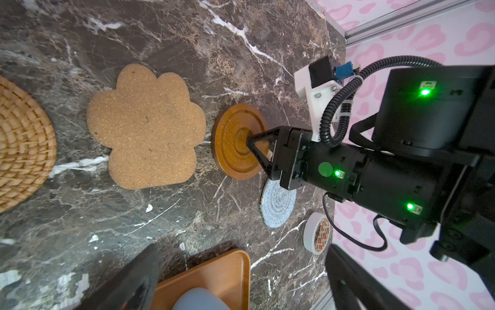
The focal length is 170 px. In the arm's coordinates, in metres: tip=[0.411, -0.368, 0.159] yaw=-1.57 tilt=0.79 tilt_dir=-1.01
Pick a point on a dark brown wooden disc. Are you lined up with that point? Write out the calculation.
Dark brown wooden disc: at (241, 122)
Spot straight below the gripper: (158, 193)
Gap right in the picture ≈ 0.116 m
Gap up in the picture ≈ 0.084 m
Picture right, in the arm's axes = (cos(yaw), sin(yaw)) = (cos(-1.57), sin(-1.57)) = (0.001, -1.000)
Picture up, in the arm's axes = (-sin(yaw), cos(yaw)) = (1.000, 0.001)
Move = gap right × picture right + gap up × picture up = 0.116 × (0.001, -1.000) + 0.084 × (1.000, 0.001) = (0.084, -0.116) m
Target = tip + move = (0.411, -0.368) + (0.084, -0.116) = (0.495, -0.484) m
Length of the move = √(0.084² + (-0.116)²) = 0.143 m
Lined up (within 0.02 m)? 0.143 ≥ 0.02, so no
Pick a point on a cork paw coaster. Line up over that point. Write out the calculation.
Cork paw coaster: at (145, 119)
Spot straight below the gripper: (158, 193)
Gap right in the picture ≈ -0.012 m
Gap up in the picture ≈ 0.079 m
Picture right, in the arm's axes = (cos(yaw), sin(yaw)) = (cos(-1.57), sin(-1.57)) = (0.001, -1.000)
Picture up, in the arm's axes = (-sin(yaw), cos(yaw)) = (1.000, 0.001)
Move = gap right × picture right + gap up × picture up = -0.012 × (0.001, -1.000) + 0.079 × (1.000, 0.001) = (0.079, 0.012) m
Target = tip + move = (0.411, -0.368) + (0.079, 0.012) = (0.490, -0.356) m
Length of the move = √(0.079² + 0.012²) = 0.080 m
Lined up already (within 0.02 m)? 0.080 ≥ 0.02, so no
